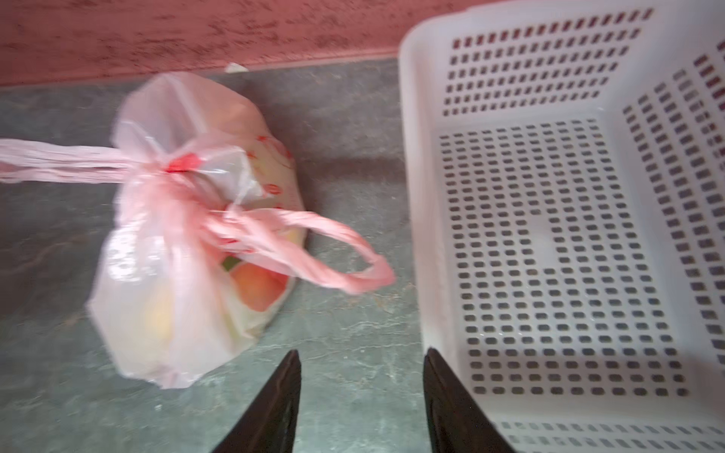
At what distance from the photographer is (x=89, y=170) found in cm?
23.4

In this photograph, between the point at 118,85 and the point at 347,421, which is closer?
the point at 347,421

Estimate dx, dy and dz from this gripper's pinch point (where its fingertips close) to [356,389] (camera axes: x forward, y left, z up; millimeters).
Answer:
(153, 1, -104)

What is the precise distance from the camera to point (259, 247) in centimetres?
17.2

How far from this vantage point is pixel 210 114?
0.237 meters

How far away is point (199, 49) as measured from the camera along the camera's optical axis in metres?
0.393

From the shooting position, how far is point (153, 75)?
0.421 metres

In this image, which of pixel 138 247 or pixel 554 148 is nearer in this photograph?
pixel 138 247

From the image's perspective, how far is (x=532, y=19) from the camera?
0.219m

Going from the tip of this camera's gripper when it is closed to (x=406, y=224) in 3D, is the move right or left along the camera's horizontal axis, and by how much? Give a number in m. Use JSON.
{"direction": "right", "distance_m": 0.055}

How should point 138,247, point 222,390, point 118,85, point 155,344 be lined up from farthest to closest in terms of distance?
1. point 118,85
2. point 222,390
3. point 155,344
4. point 138,247

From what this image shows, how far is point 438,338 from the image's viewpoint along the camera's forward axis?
0.510ft

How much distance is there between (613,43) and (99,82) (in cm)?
70.9

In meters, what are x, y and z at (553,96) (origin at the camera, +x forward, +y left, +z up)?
(0.276, -0.212, 0.126)

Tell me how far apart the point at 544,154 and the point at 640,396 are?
0.216 metres

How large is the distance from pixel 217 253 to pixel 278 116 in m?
0.217

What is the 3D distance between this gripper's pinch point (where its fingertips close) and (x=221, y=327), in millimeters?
162

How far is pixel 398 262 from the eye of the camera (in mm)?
275

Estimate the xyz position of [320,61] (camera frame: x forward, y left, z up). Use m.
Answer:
(0.374, 0.056, 0.219)

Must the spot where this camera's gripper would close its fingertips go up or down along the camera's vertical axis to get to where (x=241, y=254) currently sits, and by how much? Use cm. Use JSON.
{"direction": "up", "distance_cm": 2.2}

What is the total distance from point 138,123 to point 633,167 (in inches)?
18.04

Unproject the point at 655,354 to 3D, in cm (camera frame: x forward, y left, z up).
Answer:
(21.5, -25.2, -10.7)

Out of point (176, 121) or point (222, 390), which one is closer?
point (176, 121)

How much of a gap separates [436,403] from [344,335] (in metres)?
0.197

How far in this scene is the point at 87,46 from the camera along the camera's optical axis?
402mm

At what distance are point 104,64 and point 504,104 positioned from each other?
630mm

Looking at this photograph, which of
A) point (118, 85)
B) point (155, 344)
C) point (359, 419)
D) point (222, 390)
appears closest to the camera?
point (155, 344)
